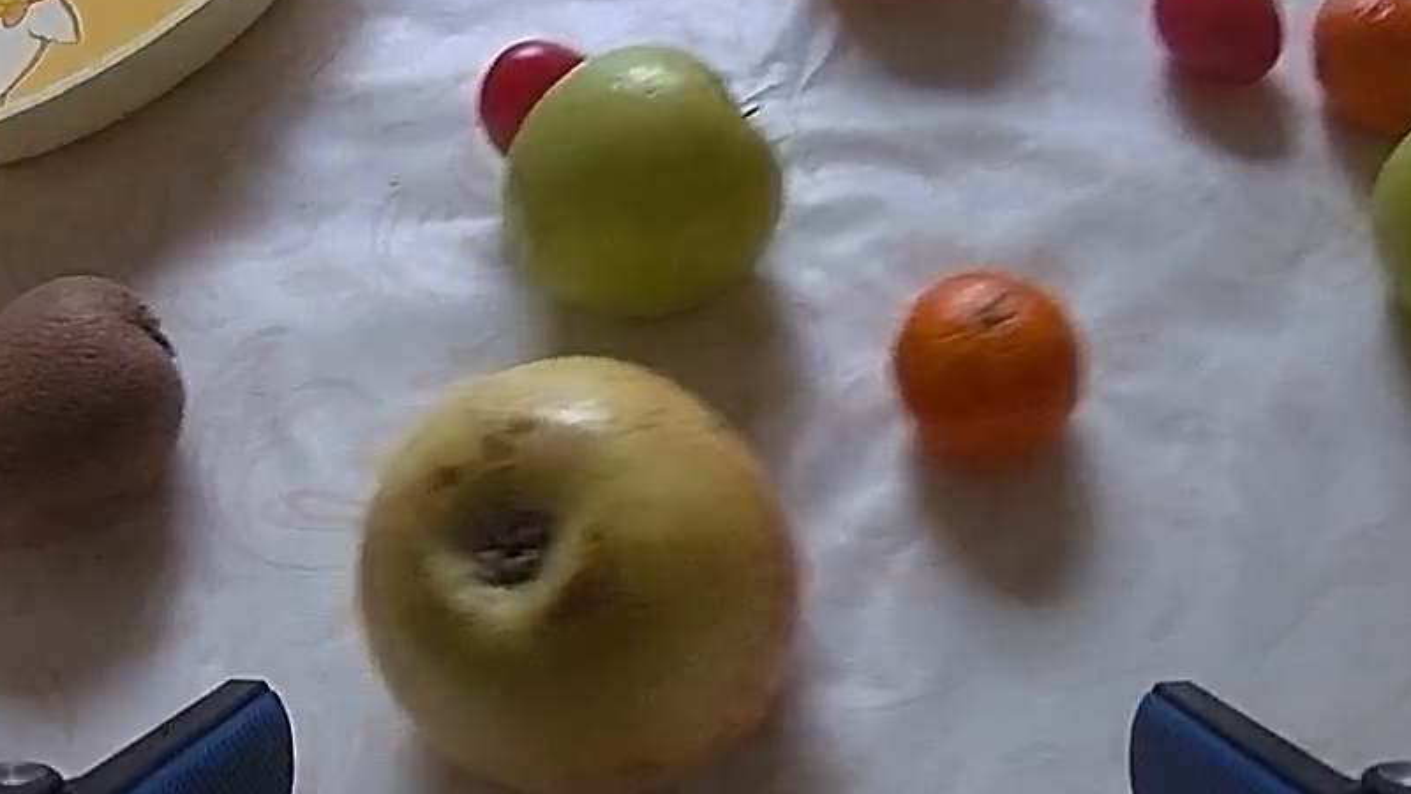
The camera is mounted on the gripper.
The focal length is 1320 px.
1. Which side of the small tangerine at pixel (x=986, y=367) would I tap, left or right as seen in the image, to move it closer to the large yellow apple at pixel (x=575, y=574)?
right
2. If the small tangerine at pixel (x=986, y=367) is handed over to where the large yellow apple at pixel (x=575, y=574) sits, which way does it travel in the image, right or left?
left
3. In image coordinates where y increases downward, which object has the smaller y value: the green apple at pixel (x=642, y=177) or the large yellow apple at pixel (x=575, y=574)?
the green apple
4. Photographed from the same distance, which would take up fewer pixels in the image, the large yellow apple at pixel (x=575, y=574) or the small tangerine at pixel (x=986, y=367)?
the small tangerine
